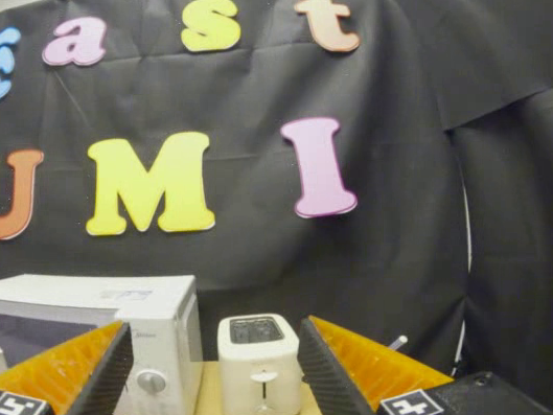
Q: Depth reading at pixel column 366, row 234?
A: approximately 87.2 cm
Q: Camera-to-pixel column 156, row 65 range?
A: approximately 90.4 cm
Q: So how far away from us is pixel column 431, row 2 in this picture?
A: approximately 82.4 cm
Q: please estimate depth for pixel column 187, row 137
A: approximately 88.4 cm
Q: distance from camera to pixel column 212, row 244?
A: approximately 84.1 cm
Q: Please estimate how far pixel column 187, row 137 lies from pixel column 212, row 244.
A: approximately 34.1 cm
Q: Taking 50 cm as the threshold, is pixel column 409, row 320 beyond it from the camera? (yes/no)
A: yes
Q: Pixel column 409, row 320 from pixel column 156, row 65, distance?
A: approximately 114.1 cm
